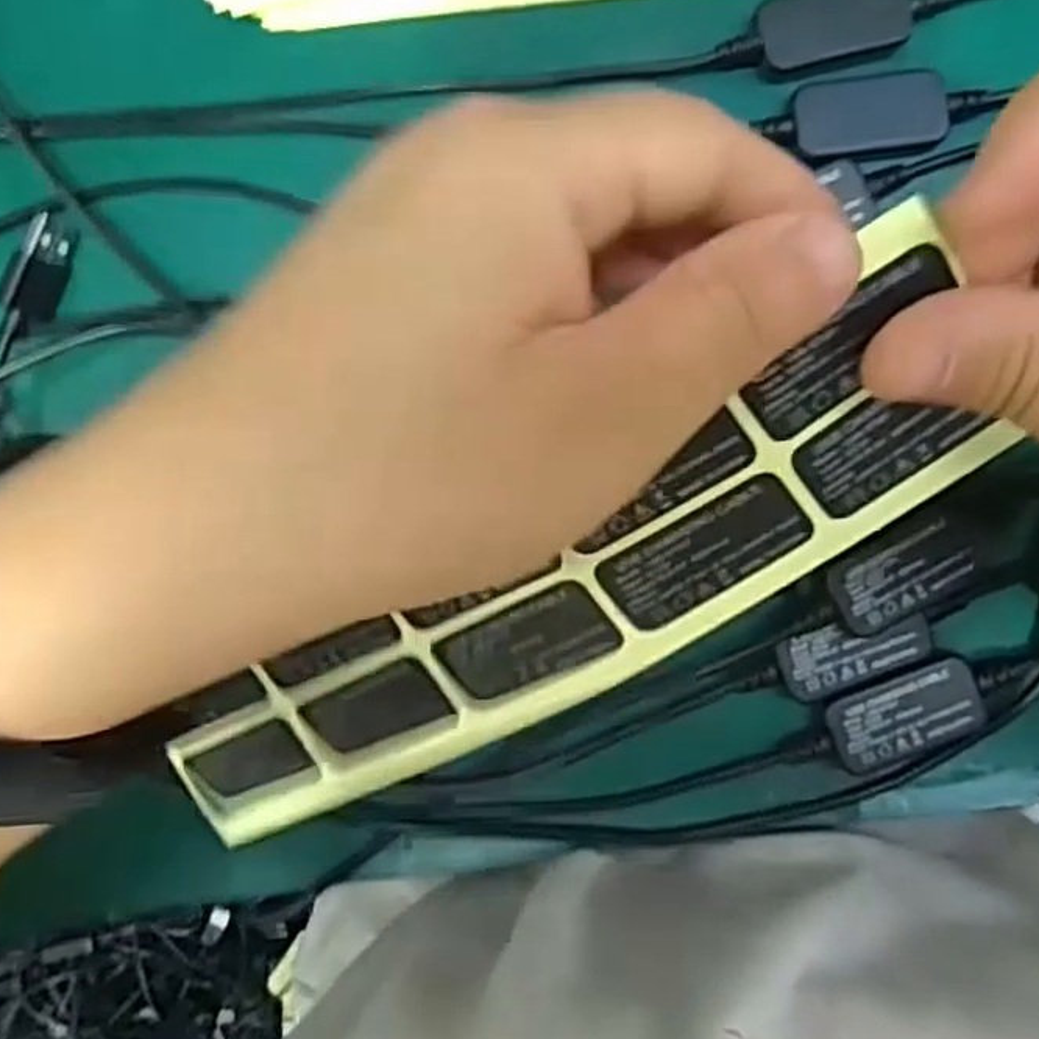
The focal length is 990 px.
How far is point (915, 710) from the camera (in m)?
0.27
